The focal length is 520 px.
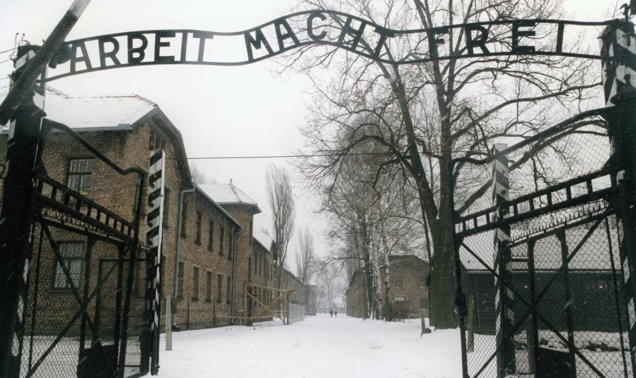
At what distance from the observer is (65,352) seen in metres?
5.77

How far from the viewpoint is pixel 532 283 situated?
5.56m

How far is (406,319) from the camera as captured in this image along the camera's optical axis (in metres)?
50.0

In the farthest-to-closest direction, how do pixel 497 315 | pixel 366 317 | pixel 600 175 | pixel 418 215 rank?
pixel 366 317
pixel 418 215
pixel 497 315
pixel 600 175

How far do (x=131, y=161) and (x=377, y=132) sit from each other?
28.5 feet

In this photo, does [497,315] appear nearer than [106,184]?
Yes

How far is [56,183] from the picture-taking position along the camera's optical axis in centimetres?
471

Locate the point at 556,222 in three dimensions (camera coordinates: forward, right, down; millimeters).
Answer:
(5336, 2471, 341)

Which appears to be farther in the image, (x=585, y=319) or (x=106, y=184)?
(x=106, y=184)

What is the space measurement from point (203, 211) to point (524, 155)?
2075 centimetres

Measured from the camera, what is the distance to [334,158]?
17172 mm

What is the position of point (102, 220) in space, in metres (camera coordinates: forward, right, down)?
(15.69, -6.55, 0.95)

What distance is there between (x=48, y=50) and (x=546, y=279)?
32.2 feet

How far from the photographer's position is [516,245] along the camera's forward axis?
6.18m

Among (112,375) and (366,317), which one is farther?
(366,317)

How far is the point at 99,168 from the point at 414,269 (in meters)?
44.4

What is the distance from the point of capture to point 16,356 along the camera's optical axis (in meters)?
4.36

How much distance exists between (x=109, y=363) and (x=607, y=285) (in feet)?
21.2

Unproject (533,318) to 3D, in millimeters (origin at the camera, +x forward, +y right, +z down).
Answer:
(5512, 2307, 1378)

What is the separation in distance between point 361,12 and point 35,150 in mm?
14167

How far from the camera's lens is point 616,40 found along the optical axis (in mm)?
5164

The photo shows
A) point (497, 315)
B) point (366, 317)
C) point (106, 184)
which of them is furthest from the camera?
point (366, 317)

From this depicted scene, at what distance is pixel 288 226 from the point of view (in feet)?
146
